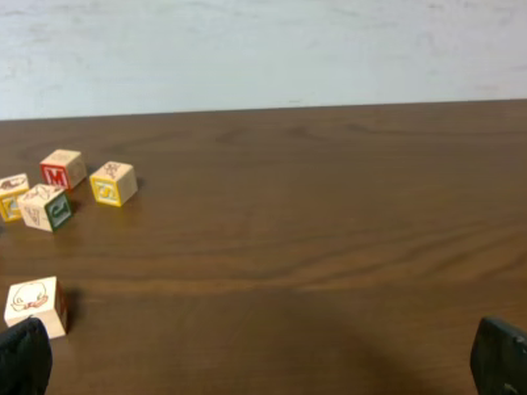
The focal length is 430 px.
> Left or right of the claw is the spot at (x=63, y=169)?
left
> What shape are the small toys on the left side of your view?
They are cubes.
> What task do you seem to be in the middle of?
Picking up or arranging toy blocks
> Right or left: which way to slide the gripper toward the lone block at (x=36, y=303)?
left
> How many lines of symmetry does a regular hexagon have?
A regular hexagon has six lines of symmetry.
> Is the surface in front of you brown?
Yes, it's brown.
